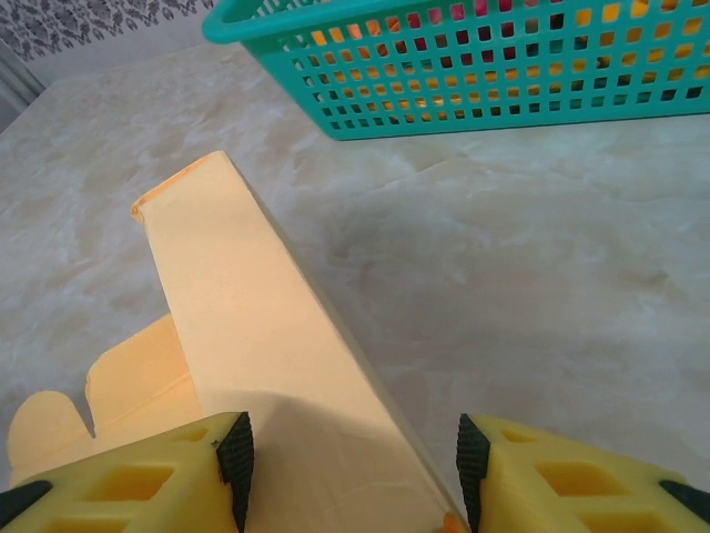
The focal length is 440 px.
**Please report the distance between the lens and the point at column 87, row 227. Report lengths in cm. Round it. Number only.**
37

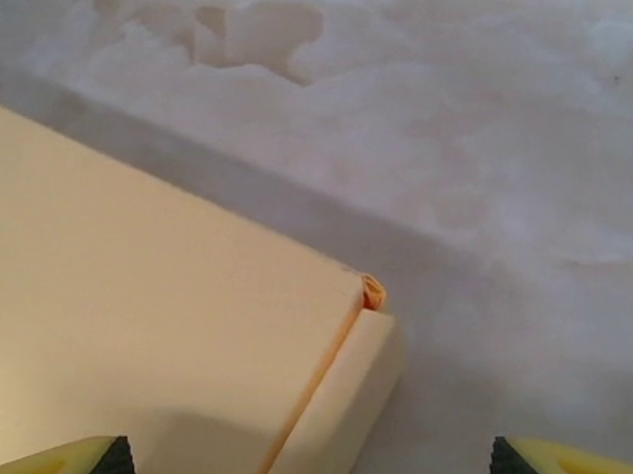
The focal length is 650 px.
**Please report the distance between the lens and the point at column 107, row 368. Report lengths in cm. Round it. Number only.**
11

